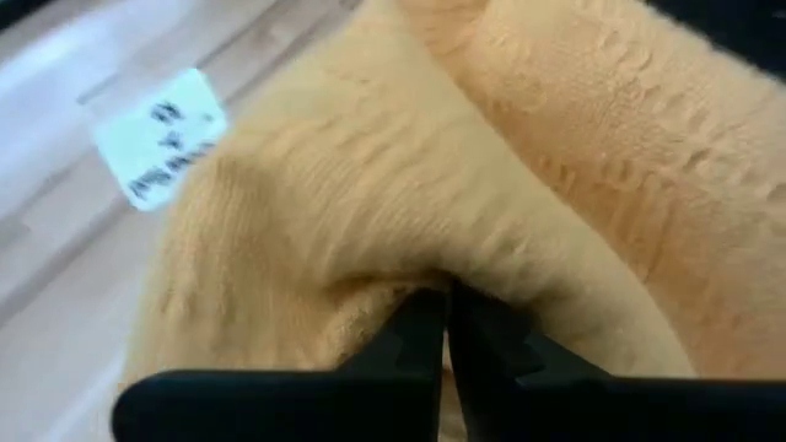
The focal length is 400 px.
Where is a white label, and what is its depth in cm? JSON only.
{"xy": [156, 136], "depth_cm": 32.0}
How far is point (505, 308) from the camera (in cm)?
8.1
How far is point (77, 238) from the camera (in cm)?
27.3
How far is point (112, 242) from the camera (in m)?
0.275
